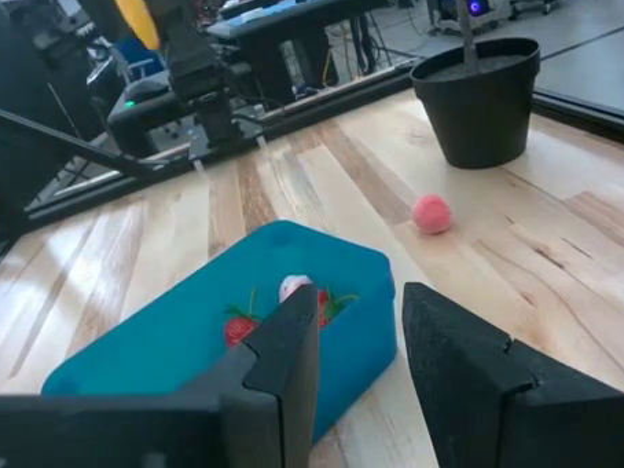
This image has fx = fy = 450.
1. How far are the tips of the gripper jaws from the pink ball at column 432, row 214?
Approximately 28.0 centimeters.
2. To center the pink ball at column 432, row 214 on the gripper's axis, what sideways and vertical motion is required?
Right 8.4 centimeters / down 7.0 centimeters.
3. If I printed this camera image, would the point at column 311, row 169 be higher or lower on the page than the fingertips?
Higher.
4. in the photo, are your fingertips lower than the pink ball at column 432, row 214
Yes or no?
Yes.
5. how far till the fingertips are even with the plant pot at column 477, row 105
Approximately 31.9 centimeters.
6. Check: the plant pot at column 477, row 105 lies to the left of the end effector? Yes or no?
No.
